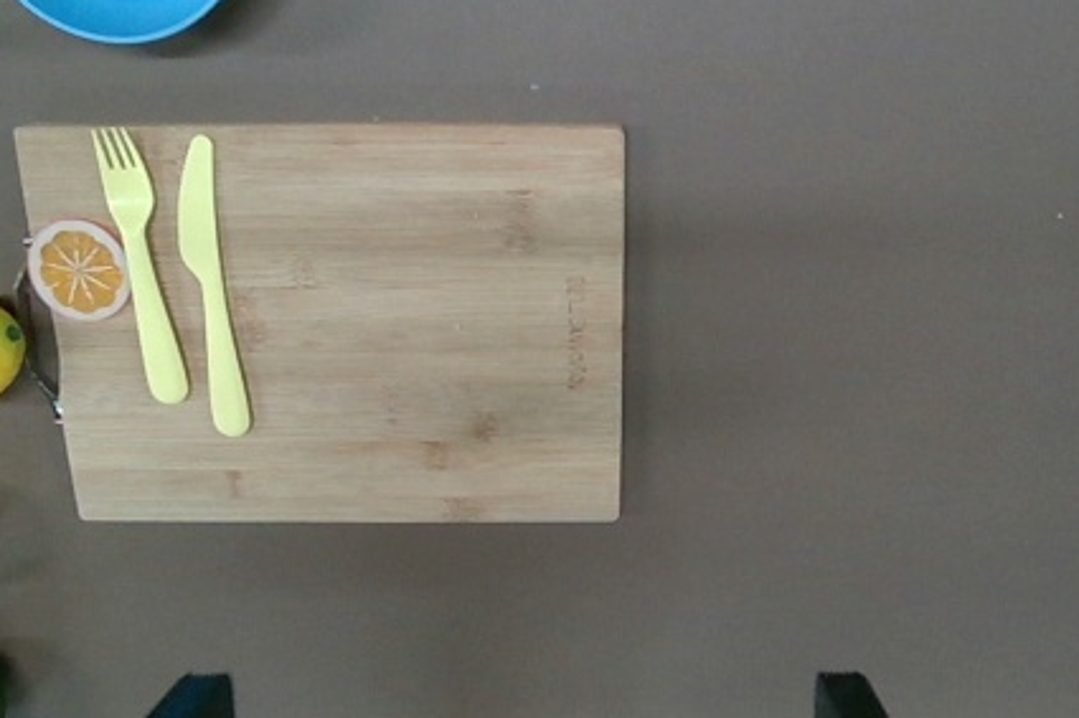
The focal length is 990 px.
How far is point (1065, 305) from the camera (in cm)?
57.6
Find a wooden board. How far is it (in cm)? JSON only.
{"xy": [420, 272], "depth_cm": 55.3}
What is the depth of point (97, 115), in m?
0.534
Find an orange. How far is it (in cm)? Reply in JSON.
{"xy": [77, 260], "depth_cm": 54.2}
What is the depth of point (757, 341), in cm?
58.0
